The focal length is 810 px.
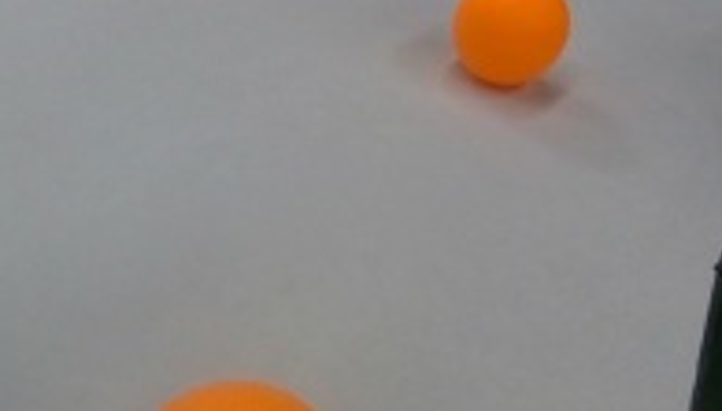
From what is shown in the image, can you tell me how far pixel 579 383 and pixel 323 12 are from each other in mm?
192

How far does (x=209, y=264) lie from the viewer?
0.206 m

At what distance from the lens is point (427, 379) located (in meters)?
0.190

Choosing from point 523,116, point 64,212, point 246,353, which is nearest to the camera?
point 246,353

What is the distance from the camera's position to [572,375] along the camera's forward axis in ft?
0.657

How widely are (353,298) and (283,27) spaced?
147mm

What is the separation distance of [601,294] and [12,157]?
0.170 m

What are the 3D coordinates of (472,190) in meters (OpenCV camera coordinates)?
(0.032, -0.004, 0.253)

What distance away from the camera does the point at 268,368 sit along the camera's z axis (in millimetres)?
183

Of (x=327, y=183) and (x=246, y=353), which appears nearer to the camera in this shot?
(x=246, y=353)

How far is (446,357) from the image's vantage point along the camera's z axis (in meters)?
0.197

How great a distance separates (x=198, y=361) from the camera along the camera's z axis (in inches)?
7.10

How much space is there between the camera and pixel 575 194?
0.858 feet

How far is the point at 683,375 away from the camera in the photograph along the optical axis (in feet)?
0.682

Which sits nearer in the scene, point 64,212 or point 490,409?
point 490,409

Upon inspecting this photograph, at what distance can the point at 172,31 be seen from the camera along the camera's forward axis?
0.979 ft

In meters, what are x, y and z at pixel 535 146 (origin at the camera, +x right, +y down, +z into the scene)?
(0.056, -0.019, 0.279)

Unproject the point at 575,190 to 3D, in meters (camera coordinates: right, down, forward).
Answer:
(0.065, -0.004, 0.263)

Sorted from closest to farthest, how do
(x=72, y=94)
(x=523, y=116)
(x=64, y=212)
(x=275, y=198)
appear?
(x=64, y=212) < (x=275, y=198) < (x=72, y=94) < (x=523, y=116)

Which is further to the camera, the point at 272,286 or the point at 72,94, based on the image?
the point at 72,94

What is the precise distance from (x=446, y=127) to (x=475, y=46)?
34 millimetres

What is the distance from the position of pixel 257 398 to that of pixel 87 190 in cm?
11.4

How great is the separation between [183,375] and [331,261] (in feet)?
0.183
